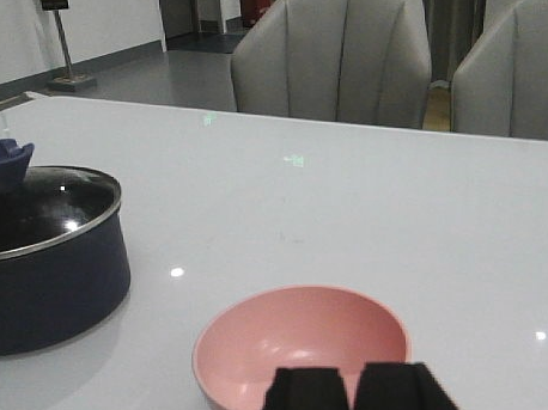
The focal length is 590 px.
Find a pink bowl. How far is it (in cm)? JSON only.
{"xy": [336, 328], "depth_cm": 42.8}
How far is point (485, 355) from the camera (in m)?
0.45
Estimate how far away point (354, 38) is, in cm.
139.3
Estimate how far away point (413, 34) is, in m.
1.29
